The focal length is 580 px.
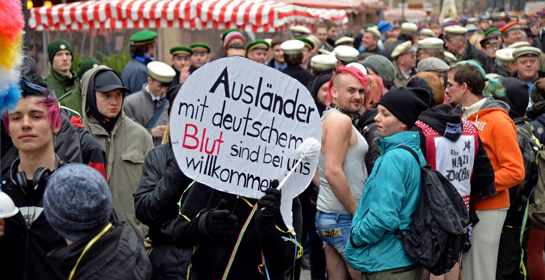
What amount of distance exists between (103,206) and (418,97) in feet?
7.16

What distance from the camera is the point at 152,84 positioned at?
6.03m

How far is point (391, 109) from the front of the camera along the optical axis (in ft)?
11.5

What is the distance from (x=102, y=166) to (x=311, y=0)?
48.7 feet

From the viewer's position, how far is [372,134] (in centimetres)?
458

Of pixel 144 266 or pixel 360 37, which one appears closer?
pixel 144 266

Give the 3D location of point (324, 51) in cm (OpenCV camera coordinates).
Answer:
(82, -140, 917)

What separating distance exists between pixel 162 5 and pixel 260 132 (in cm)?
866

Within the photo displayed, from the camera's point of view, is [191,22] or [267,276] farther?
[191,22]

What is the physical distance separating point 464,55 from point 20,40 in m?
8.50

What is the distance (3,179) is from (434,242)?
2.28 meters

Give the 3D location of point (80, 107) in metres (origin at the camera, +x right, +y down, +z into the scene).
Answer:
(-1.86, -0.31, 5.61)

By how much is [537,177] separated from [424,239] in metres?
1.99

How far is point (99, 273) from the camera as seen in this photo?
2016 millimetres

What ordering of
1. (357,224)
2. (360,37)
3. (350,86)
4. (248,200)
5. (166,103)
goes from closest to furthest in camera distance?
(248,200)
(357,224)
(350,86)
(166,103)
(360,37)

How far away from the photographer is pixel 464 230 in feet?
11.2

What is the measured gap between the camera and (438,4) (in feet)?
205

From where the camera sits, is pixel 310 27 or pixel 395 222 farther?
pixel 310 27

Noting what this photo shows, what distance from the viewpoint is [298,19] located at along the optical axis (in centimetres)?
1216

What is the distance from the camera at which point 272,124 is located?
2828 mm

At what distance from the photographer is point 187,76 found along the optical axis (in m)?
7.39

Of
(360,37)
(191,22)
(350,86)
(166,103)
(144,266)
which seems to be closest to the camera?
(144,266)

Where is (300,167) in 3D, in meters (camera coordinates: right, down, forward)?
(0.14, 0.14, 2.88)
